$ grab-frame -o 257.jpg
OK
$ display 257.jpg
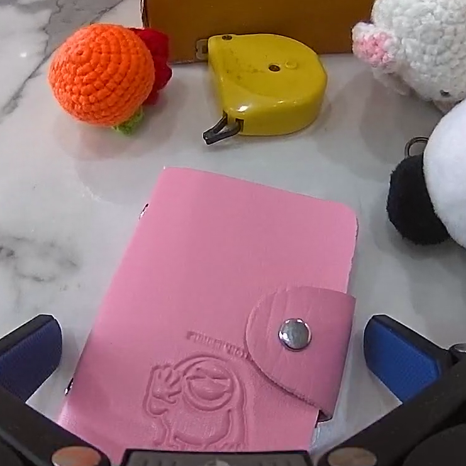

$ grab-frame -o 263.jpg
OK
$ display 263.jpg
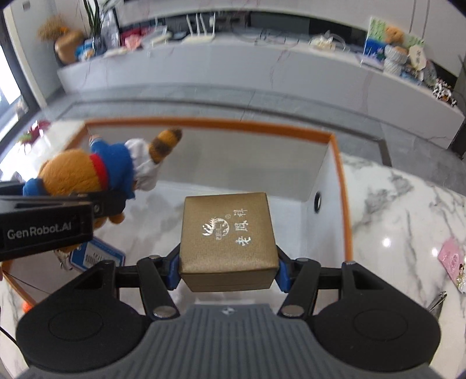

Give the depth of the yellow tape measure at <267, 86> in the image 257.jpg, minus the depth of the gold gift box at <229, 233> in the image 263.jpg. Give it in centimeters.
6.6 centimetres.
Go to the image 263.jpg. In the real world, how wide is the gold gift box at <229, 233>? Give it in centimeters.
About 4.9 centimetres.
